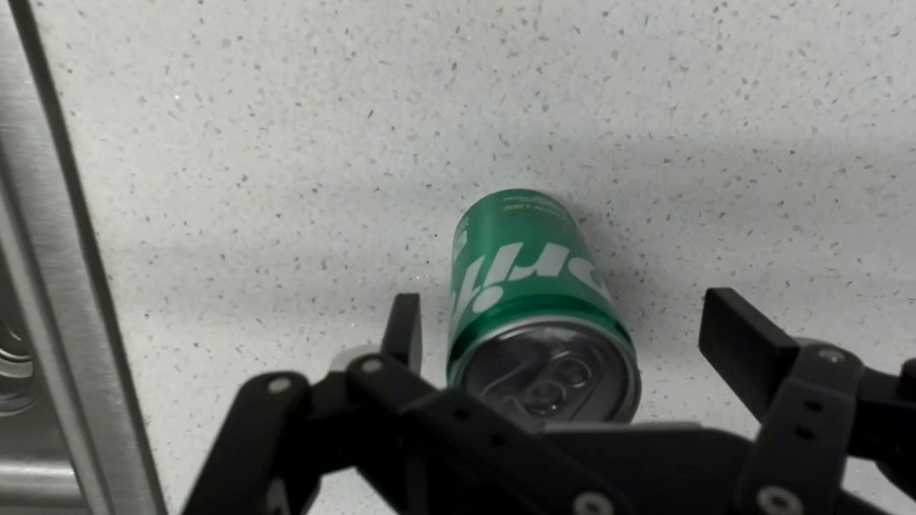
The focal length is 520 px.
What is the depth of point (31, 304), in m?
0.259
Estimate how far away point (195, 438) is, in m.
0.291
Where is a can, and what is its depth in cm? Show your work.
Pixel: (542, 352)
Endpoints: (451, 315), (611, 301)
Span in pixels = √((611 - 451)² + (315 - 301)²) = 161 px
True span ≈ 4.8 cm
Distance from the camera = focal length × true span / span in pixels = 520 × 4.8 / 161 = 15.5 cm
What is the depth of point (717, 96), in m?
0.215
